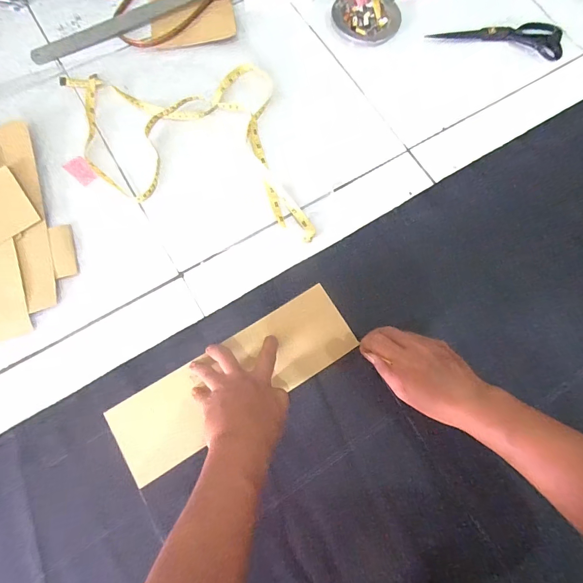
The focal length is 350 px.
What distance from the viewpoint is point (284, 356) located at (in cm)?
46.6

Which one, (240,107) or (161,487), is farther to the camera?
(240,107)

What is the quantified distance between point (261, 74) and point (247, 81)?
0.028m

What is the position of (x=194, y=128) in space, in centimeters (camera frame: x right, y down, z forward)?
(-14.7, -24.7, 53.7)

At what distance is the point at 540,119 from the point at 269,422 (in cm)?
63.8

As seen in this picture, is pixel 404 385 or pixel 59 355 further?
pixel 59 355

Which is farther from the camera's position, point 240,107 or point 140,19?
point 140,19

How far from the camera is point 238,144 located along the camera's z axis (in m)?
0.536

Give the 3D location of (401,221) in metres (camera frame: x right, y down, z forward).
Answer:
(0.162, -0.103, 0.524)

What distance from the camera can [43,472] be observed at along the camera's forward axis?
0.408 meters

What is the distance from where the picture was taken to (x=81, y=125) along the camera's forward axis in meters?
0.532

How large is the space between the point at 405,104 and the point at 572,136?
244 millimetres

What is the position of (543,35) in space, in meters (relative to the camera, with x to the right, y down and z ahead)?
(0.435, -0.441, 0.611)

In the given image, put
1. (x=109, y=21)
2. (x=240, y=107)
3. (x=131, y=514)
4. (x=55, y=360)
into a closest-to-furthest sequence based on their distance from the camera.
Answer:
(x=131, y=514), (x=55, y=360), (x=240, y=107), (x=109, y=21)

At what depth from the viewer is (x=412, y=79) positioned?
0.583 meters

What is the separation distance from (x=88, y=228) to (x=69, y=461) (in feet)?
0.978

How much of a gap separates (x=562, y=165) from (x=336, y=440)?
0.482 meters

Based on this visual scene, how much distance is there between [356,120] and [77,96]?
1.425 feet

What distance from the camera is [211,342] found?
18.42 inches

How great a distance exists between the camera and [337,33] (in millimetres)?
602

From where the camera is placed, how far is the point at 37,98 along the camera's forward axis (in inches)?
21.24

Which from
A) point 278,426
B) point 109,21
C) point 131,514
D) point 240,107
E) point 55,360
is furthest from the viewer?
point 109,21

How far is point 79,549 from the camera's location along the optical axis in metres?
0.389
